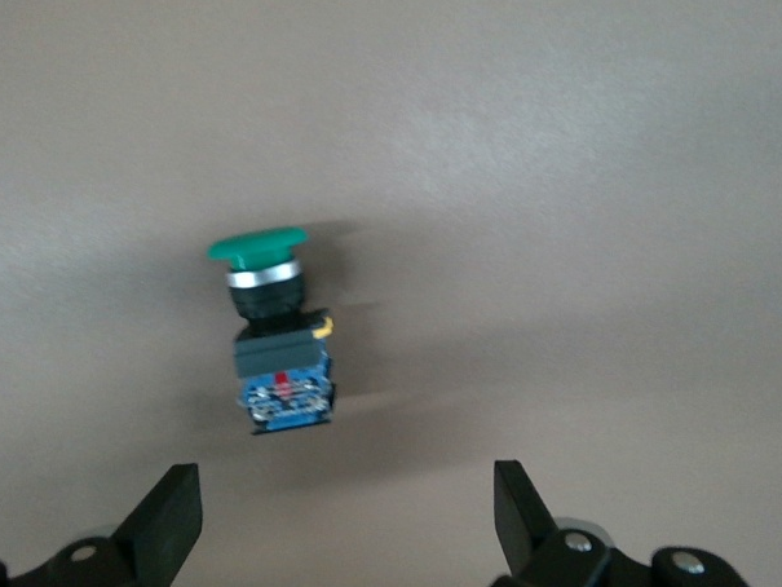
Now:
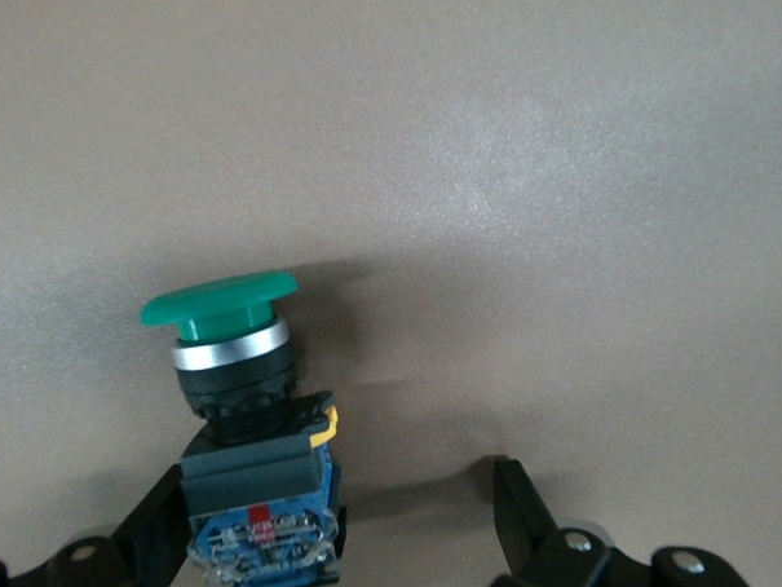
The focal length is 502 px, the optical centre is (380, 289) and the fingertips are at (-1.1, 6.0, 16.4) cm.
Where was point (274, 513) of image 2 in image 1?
[290, 378]
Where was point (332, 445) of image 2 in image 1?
[327, 344]
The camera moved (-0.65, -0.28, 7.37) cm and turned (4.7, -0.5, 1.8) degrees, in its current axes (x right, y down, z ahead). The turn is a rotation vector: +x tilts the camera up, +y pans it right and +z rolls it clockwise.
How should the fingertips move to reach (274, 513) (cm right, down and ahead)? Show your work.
Match in image 1: (290, 378)
Lens distortion: small
Without the rotation = (290, 378) rotated by (-4.7, 0.5, -1.8) degrees = (296, 424)
Shift in y = 424 - 513 = -89 px
Pixels from centre = 424 - 289 = 135 px
Depth = (focal length × move down - pixels from centre × move ahead) / shift = (502 × (-0.28) - 135 × 7.37) / (-89) = (-140.56 - 994.95) / (-89) = -1135.51 / (-89) = 12.8 cm
Right of the camera = (x - centre x) × depth / focal length = (274 - 380) × 12.8 / 502 = -2.7 cm
Down from the camera = (y - centre y) × depth / focal length = (513 - 289) × 12.8 / 502 = 5.7 cm
Offset = (right, down, depth) - fingertips = (-2.7, 5.7, 12.8) - (-1.1, 6.0, 16.4) = (-1.6, -0.3, -3.6) cm
Would closing now pinch that exact spot? maybe
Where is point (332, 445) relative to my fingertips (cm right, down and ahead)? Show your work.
Match in image 1: (327, 344)
Lens distortion: small
Without the rotation = (327, 344) rotated by (-4.7, 0.5, -1.8) degrees = (333, 388)
Shift in y = 388 - 445 = -57 px
Pixels from centre = 388 - 289 = 99 px
Depth = (focal length × move down - pixels from centre × move ahead) / shift = (502 × (-0.28) - 99 × 7.37) / (-57) = (-140.56 - 729.63) / (-57) = -870.19 / (-57) = 15.3 cm
Right of the camera = (x - centre x) × depth / focal length = (332 - 380) × 15.3 / 502 = -1.5 cm
Down from the camera = (y - centre y) × depth / focal length = (445 - 289) × 15.3 / 502 = 4.8 cm
Offset = (right, down, depth) - fingertips = (-1.5, 4.8, 15.3) - (-1.1, 6.0, 16.4) = (-0.4, -1.2, -1.1) cm
Would closing now pinch that exact spot? maybe
